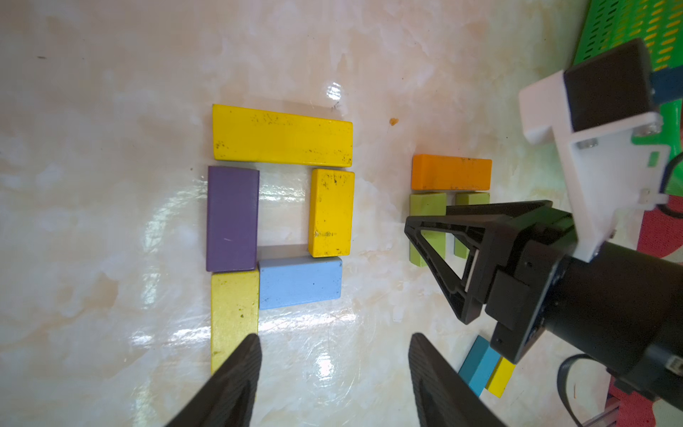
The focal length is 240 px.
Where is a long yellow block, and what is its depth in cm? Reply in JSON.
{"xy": [254, 135], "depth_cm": 14.6}
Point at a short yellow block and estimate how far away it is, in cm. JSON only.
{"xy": [331, 217], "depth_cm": 17.2}
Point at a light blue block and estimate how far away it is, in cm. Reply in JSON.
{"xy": [304, 279], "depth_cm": 17.0}
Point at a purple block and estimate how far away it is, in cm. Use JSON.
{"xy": [233, 183], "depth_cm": 14.5}
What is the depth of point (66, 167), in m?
0.126
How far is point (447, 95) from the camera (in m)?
0.220
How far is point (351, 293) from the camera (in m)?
0.204
